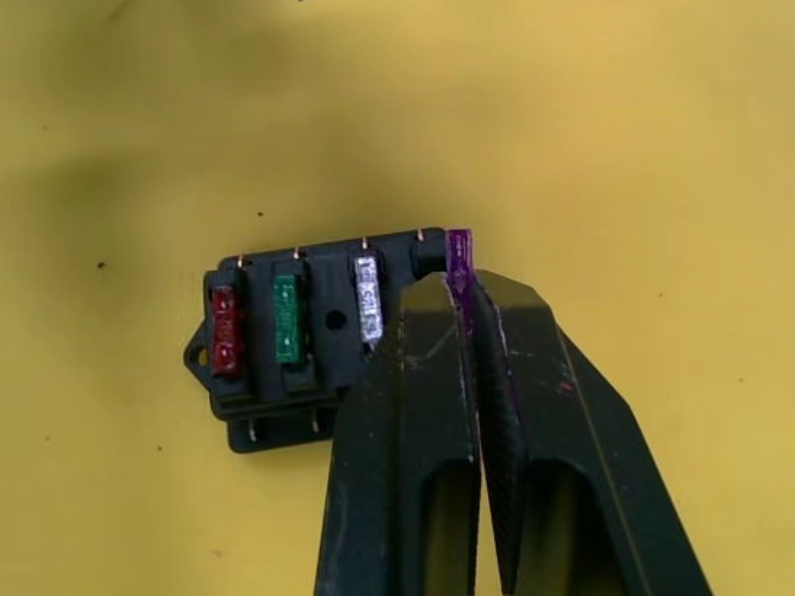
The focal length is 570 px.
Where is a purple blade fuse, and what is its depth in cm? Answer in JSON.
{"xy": [459, 272], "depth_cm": 9.6}
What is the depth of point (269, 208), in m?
0.18
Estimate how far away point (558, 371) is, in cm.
6.9
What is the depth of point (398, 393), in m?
0.07
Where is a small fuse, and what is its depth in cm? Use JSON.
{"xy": [366, 265], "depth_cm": 14.5}
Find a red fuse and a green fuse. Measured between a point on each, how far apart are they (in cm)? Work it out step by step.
Red fuse: at (227, 316), depth ≈ 14.1 cm
Green fuse: at (288, 308), depth ≈ 14.1 cm
Gap in the image plane ≈ 1.6 cm
Depth gap = 14.1 - 14.1 = 0.0 cm
Distance = √(gap in the image plane² + depth gap²) = √(1.6² + 0.0²) = 1.6 cm
